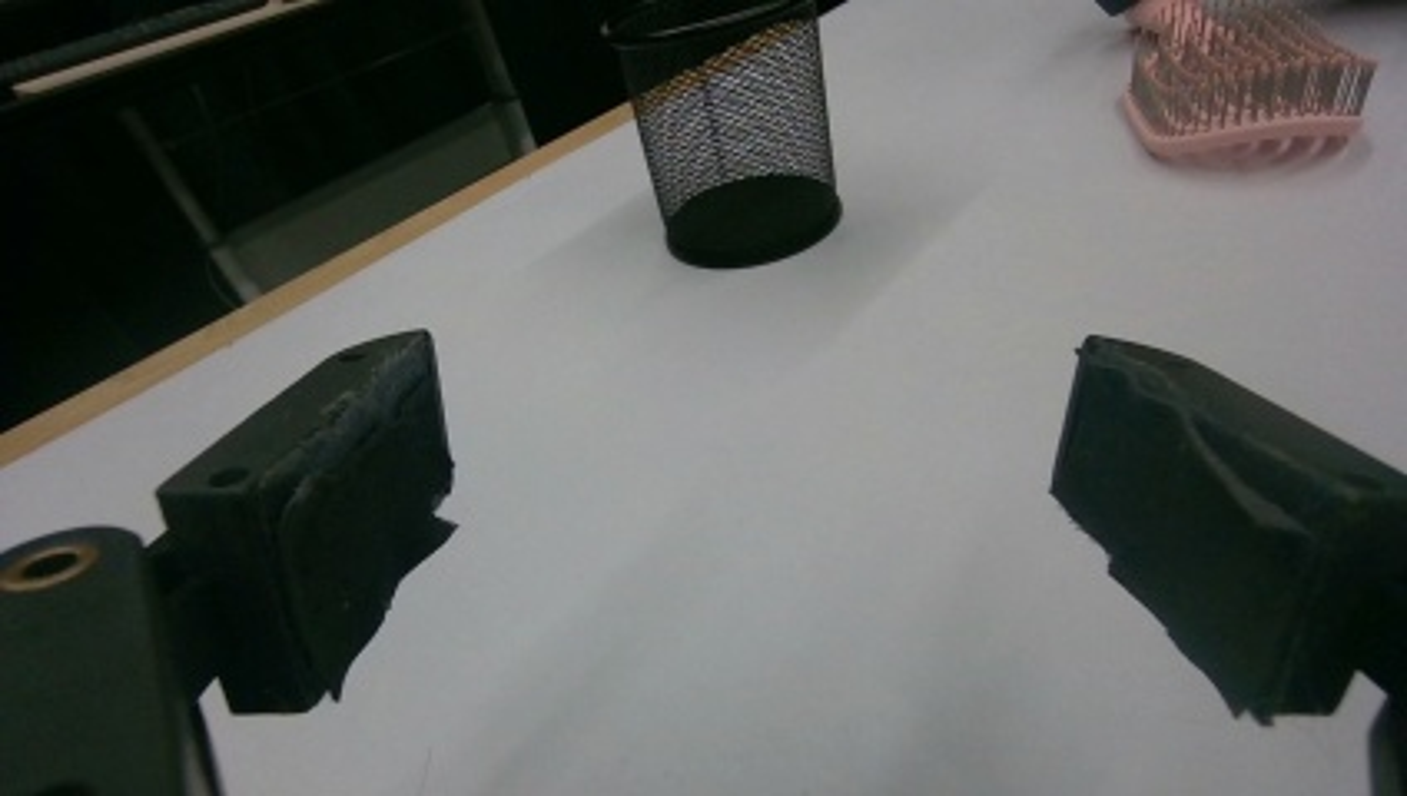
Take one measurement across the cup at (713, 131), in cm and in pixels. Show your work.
True span ≈ 7.7 cm
Opposite edges: (641, 140), (826, 119)
Span in the image = √((826 - 641)² + (140 - 119)²) = 186 px
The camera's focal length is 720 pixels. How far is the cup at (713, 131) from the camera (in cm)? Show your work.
Depth = focal length · true span / span in the image = 720 · 7.7 / 186 = 29.8 cm
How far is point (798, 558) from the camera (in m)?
0.189
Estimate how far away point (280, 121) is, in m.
1.539
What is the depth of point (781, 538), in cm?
19.5
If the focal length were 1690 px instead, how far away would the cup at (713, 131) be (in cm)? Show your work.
Depth = focal length · true span / span in the image = 1690 · 7.7 / 186 = 70.0 cm
